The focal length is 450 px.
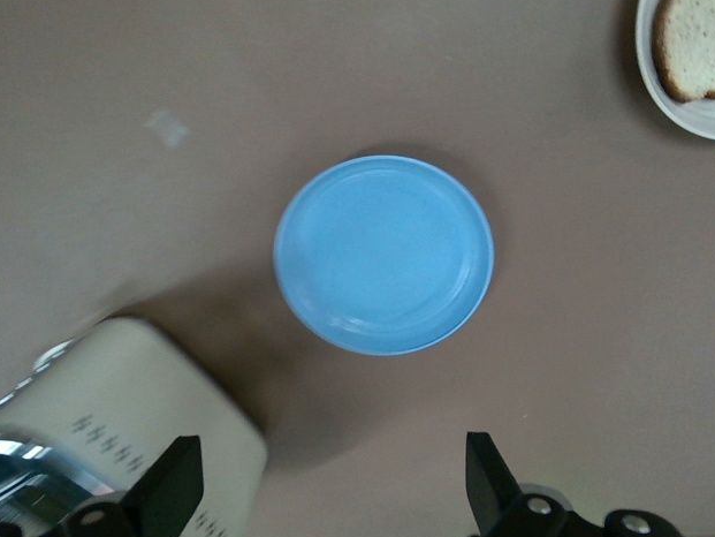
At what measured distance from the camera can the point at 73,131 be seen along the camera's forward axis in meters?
0.404

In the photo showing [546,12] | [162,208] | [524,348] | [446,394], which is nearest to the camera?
[546,12]

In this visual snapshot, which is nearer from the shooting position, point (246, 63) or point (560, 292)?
point (246, 63)

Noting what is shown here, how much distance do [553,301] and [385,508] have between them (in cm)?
35.3

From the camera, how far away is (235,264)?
44.8 cm

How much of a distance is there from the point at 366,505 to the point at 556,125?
1.652ft

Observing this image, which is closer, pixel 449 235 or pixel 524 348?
pixel 449 235

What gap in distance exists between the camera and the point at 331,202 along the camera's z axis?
1.324 feet

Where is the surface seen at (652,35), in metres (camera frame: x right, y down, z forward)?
(0.229, -0.181, 0.341)

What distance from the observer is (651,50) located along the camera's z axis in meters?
0.345

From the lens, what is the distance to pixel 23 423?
0.325 metres

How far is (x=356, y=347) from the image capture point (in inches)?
17.87

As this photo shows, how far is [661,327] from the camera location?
1.472 ft

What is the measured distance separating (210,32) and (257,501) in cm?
54.8

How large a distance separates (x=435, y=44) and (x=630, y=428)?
46.6 centimetres

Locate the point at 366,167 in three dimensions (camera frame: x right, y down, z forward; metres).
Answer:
(0.008, -0.087, 0.386)

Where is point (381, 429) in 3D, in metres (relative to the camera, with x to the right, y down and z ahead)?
(0.029, 0.190, 0.524)

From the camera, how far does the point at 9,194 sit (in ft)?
1.418

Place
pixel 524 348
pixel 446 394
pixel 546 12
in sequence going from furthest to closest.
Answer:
pixel 446 394 → pixel 524 348 → pixel 546 12

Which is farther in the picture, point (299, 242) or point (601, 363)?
point (601, 363)

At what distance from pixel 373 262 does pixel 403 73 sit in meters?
0.168

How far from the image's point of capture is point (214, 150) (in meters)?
0.403

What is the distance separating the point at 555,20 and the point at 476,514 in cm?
36.4
